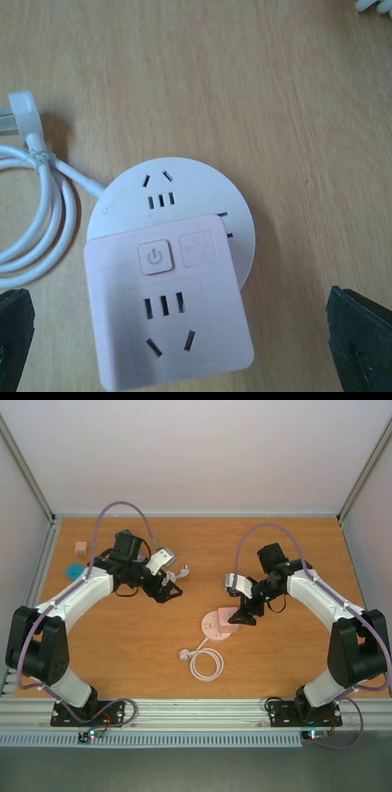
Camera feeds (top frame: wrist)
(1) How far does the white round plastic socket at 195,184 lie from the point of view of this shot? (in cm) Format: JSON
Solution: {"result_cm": 19}
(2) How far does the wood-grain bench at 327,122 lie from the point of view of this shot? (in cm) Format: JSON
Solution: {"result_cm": 23}
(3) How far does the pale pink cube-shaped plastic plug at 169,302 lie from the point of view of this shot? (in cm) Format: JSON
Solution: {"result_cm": 12}
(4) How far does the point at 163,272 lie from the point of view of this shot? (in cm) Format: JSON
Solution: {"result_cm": 12}
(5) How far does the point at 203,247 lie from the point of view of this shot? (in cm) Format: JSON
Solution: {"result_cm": 13}
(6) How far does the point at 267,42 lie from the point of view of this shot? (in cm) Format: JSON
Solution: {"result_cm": 25}
